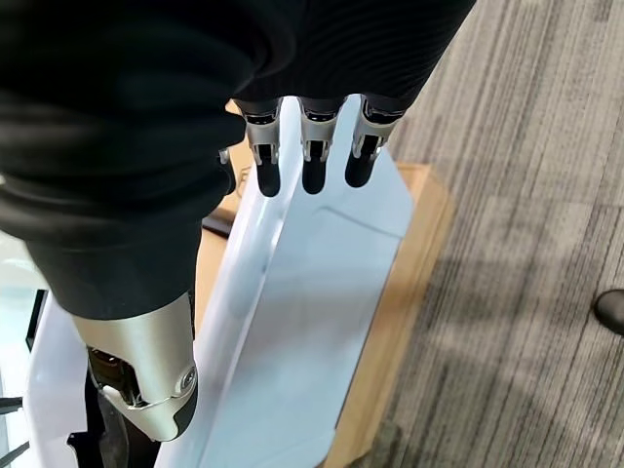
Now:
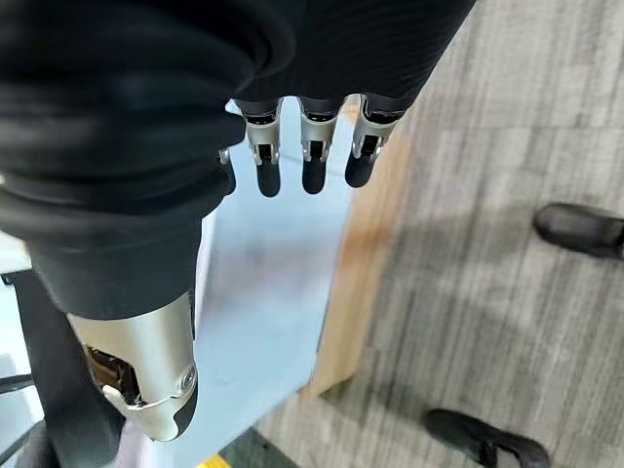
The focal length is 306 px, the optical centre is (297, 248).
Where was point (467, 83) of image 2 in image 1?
[520, 150]
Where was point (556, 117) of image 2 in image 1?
[620, 197]
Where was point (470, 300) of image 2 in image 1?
[514, 384]
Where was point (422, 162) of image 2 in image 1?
[466, 224]
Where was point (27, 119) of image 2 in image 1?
on the gripper
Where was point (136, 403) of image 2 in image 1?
on the gripper
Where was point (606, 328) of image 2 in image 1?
out of view
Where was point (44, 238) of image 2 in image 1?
on the gripper
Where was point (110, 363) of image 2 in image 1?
on the gripper
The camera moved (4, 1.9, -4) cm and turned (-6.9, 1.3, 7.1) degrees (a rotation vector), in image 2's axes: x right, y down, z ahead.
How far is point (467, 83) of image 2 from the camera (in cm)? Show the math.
In image 1: (520, 150)
Lens distortion: small
Without the rotation = (520, 150) rotated by (6.9, -1.3, -7.1) degrees = (504, 82)
Disparity in x = 504 - 467 = 37 px
Pixels from centre = 504 - 297 = 207 px
Depth = (focal length * move right - pixels from centre * move ahead) / disparity = (306 * 4 - 207 * (-4)) / 37 = (1224 - (-828)) / 37 = 2052 / 37 = 55.5 cm
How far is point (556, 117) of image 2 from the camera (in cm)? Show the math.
In image 1: (620, 197)
Lens distortion: small
Without the rotation = (620, 197) rotated by (6.9, -1.3, -7.1) degrees = (606, 120)
Disparity in x = 606 - 556 = 50 px
Pixels from centre = 606 - 297 = 309 px
Depth = (focal length * move right - pixels from centre * move ahead) / disparity = (306 * 4 - 309 * (-4)) / 50 = (1224 - (-1236)) / 50 = 2460 / 50 = 49.2 cm
